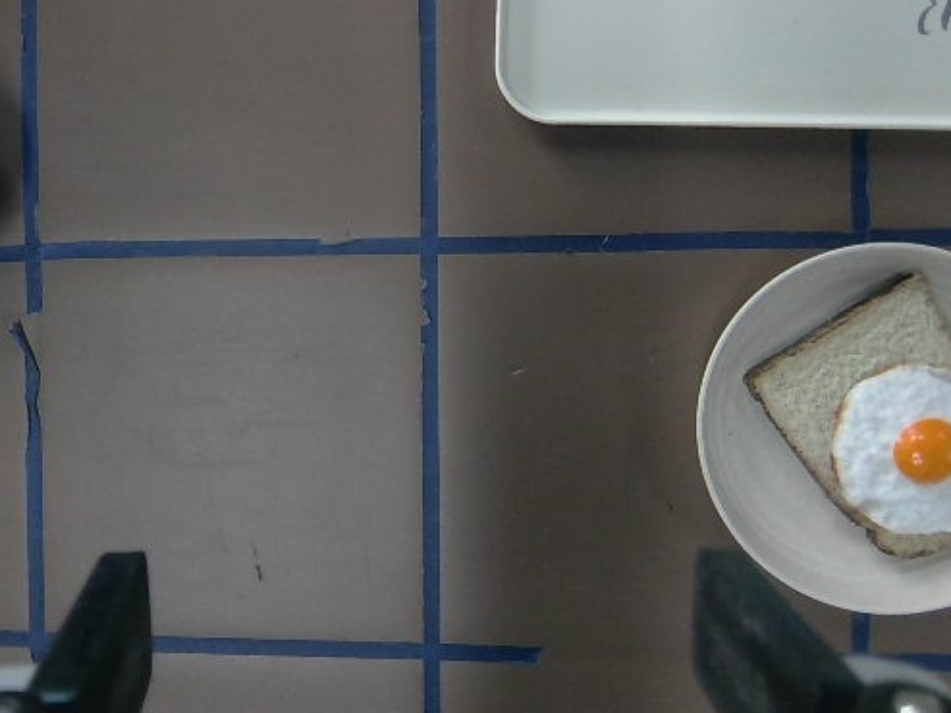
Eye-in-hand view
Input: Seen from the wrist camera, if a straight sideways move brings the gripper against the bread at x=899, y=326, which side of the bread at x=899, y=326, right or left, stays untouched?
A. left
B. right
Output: B. right
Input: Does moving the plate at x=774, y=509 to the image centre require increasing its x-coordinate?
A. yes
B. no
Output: B. no
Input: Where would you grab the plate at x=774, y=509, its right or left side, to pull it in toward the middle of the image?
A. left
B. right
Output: A. left
